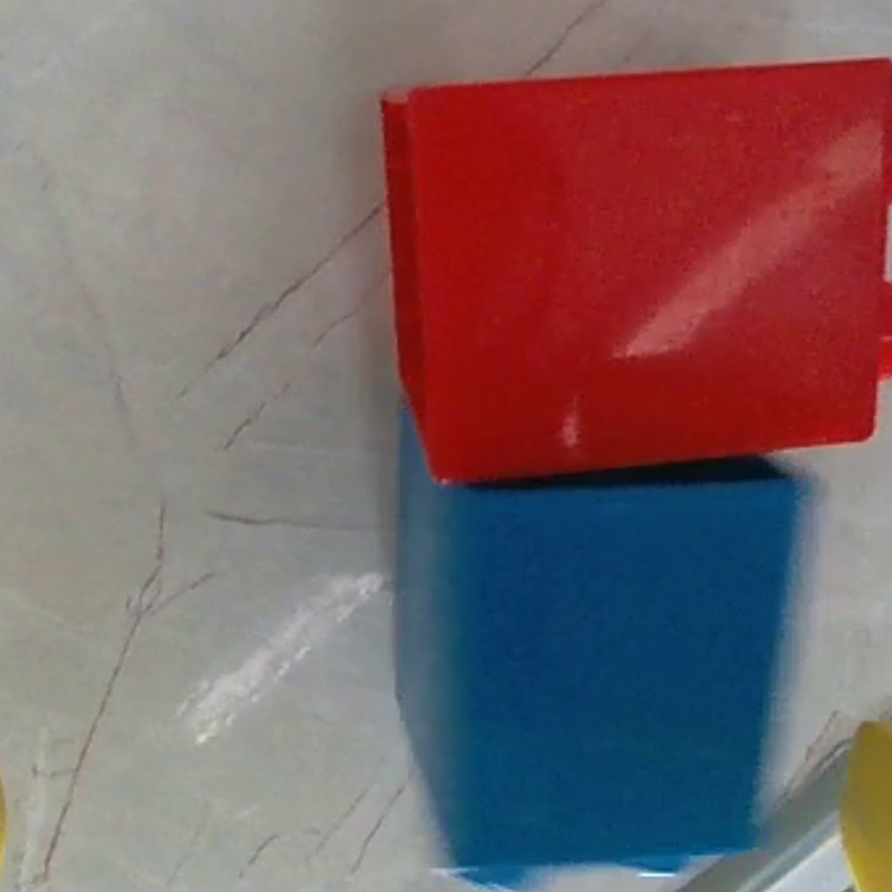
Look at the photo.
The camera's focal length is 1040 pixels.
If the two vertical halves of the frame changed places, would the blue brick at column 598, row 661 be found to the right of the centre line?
no

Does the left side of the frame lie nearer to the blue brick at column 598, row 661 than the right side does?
no

